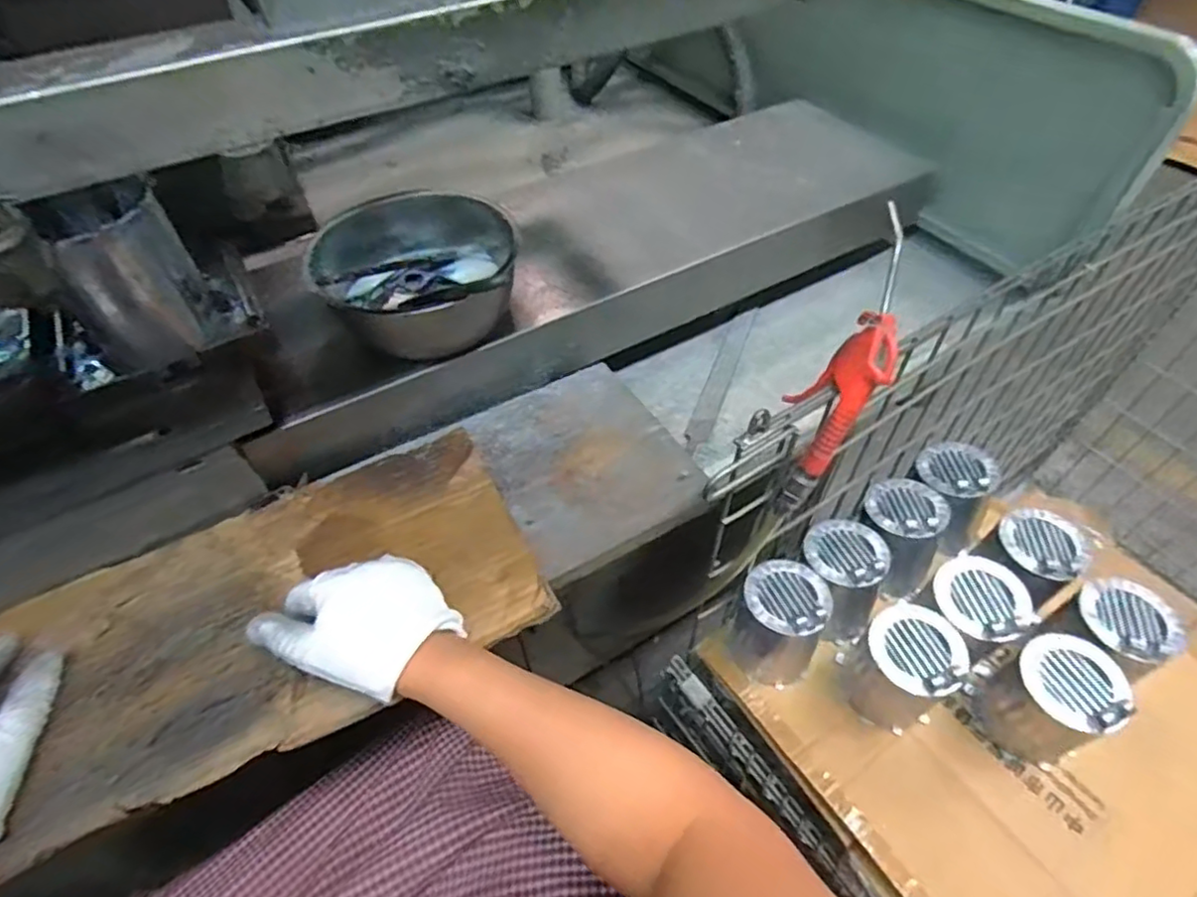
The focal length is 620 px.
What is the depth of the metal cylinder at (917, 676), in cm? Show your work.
Opposite edges: (933, 610), (889, 730)
Real span ~ 13.0 cm
Span in the image = sqrt((933 - 889)**2 + (730 - 610)**2) = 128 px
Depth = focal length * real span / span in the image = 620 * 13.0 / 128 = 63.0 cm
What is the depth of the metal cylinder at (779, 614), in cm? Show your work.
Opposite edges: (797, 561), (763, 683)
Real span ~ 13.8 cm
Span in the image = sqrt((797 - 763)**2 + (683 - 561)**2) = 127 px
Depth = focal length * real span / span in the image = 620 * 13.8 / 127 = 67.4 cm
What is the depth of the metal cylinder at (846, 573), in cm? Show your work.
Opposite edges: (846, 519), (846, 642)
Real span ~ 14.1 cm
Span in the image = 642 - 519 = 123 px
Depth = focal length * real span / span in the image = 620 * 14.1 / 123 = 71.1 cm
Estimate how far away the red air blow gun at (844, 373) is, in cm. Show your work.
Opposite edges: (891, 200), (781, 514)
Real span ~ 26.0 cm
Span in the image = sqrt((891 - 781)**2 + (514 - 200)**2) = 333 px
Depth = focal length * real span / span in the image = 620 * 26.0 / 333 = 48.4 cm
